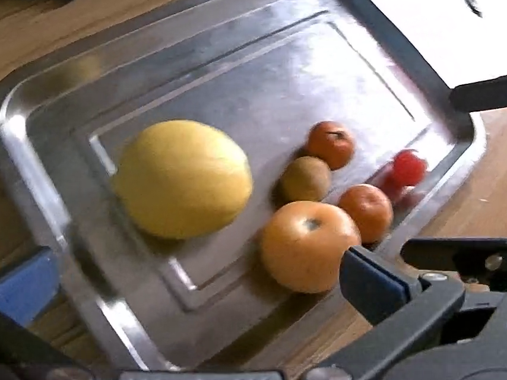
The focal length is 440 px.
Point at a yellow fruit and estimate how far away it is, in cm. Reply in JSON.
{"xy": [183, 176], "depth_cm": 18.5}
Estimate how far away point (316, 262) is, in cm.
19.2
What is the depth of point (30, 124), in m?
0.234
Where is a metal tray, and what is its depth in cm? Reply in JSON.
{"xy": [262, 57], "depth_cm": 28.8}
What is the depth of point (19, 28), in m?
0.265
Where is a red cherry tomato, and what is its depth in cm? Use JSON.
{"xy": [408, 170], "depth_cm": 25.5}
